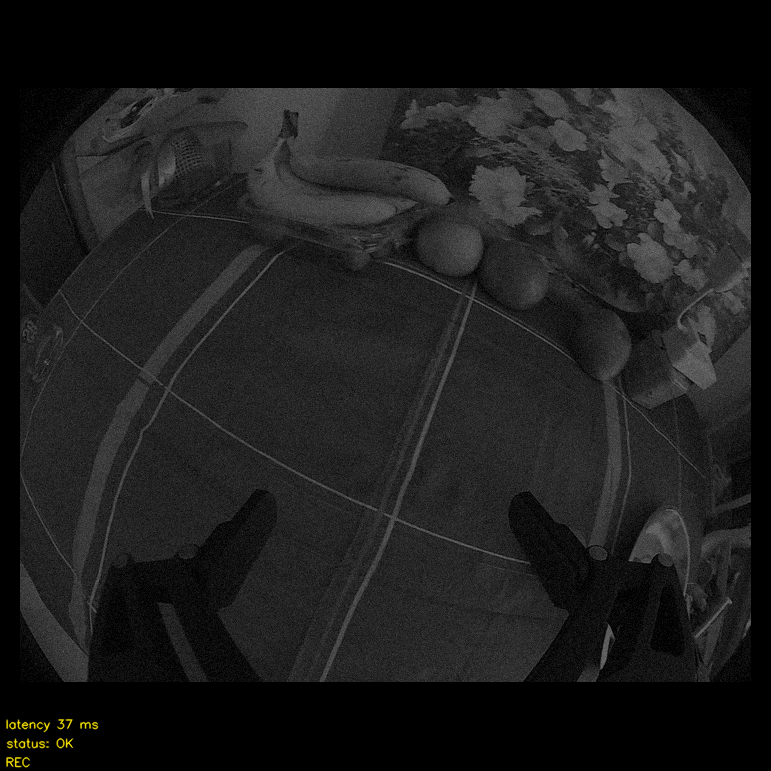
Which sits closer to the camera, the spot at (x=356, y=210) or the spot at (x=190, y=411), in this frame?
spot at (x=190, y=411)
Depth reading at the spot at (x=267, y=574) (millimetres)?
148
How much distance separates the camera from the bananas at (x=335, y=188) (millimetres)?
223
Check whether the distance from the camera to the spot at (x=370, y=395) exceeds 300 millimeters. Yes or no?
no
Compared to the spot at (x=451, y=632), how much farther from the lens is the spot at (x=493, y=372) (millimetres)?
85
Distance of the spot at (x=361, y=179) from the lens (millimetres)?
203
